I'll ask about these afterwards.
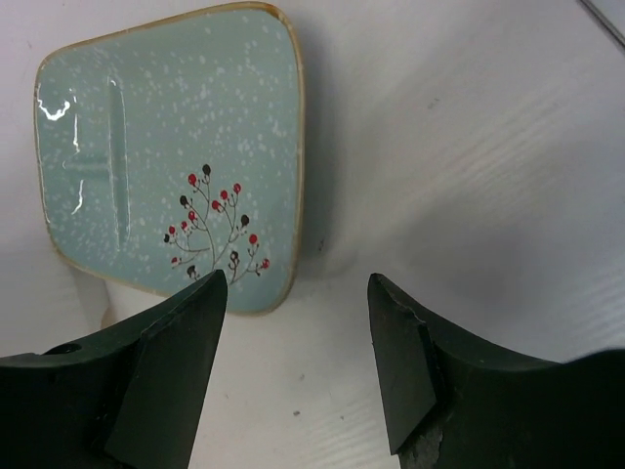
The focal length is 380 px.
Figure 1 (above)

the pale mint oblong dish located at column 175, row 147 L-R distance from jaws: left by 69 millimetres
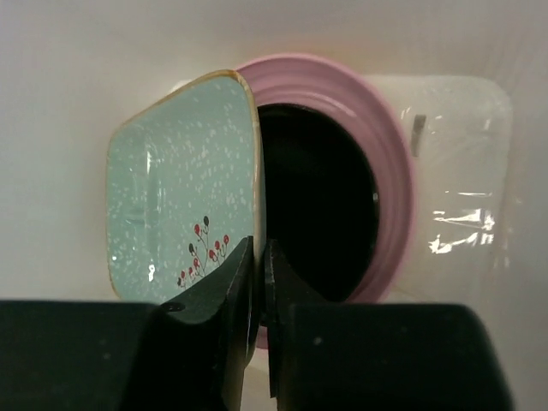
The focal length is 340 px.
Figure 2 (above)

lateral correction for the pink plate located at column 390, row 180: right
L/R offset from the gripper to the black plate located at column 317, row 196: right by 34 millimetres
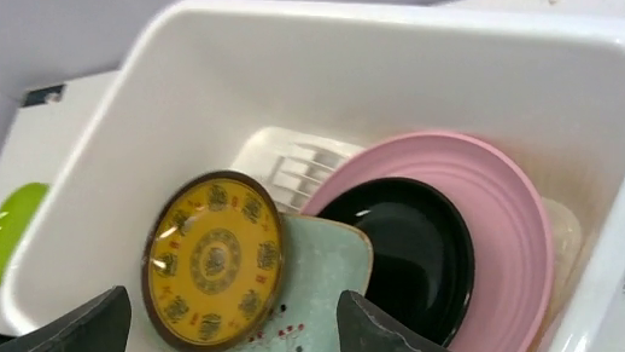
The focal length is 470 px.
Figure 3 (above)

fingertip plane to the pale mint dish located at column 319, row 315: 80 millimetres
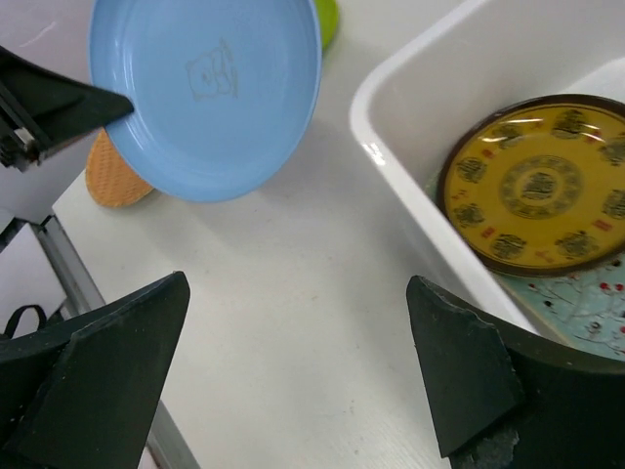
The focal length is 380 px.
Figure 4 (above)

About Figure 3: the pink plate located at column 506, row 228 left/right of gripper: right
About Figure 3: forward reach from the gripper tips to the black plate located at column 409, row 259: 112 millimetres
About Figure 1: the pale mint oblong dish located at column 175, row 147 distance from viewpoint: 207 millimetres
